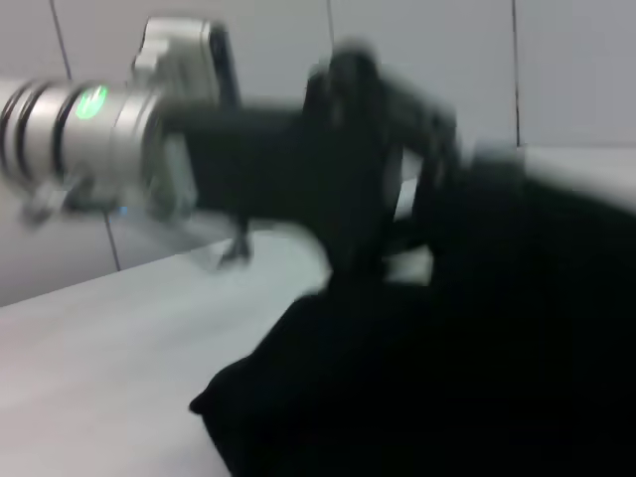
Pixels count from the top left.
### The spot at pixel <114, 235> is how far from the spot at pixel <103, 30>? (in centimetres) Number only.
26.0

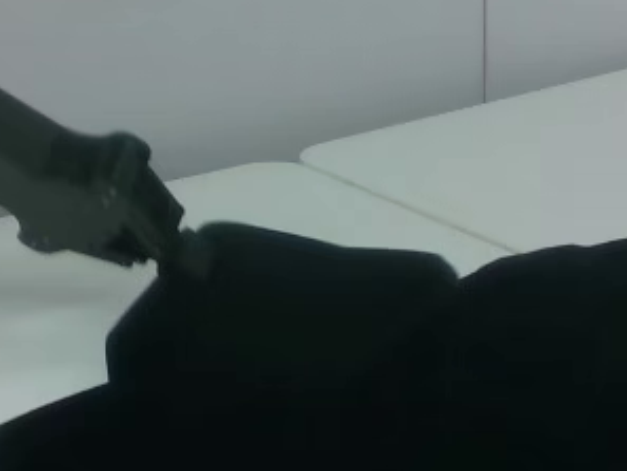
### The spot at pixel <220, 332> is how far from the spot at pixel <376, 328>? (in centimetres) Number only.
6.7

